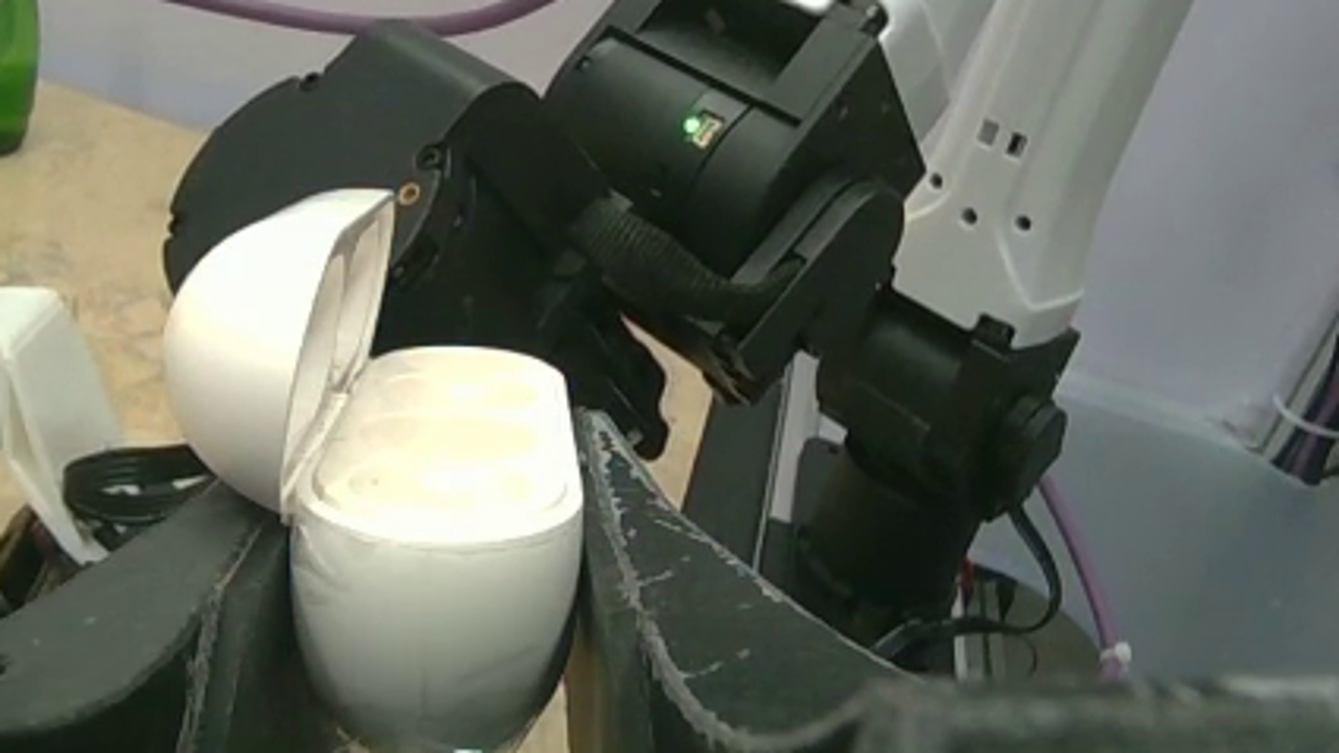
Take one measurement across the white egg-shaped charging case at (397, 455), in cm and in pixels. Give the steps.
Actual span ≈ 5.1 cm
Opposite edges: (275, 215), (532, 717)
Apparent span = √((532 - 275)² + (717 - 215)²) = 564 px
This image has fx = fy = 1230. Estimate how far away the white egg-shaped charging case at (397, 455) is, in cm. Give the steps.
Distance from the camera = focal length · actual span / apparent span = 1230 · 5.1 / 564 = 11.1 cm
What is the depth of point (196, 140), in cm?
79.9
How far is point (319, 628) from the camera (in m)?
0.095
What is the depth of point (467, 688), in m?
0.094
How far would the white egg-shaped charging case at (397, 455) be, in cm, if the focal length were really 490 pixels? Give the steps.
Distance from the camera = focal length · actual span / apparent span = 490 · 5.1 / 564 = 4.4 cm
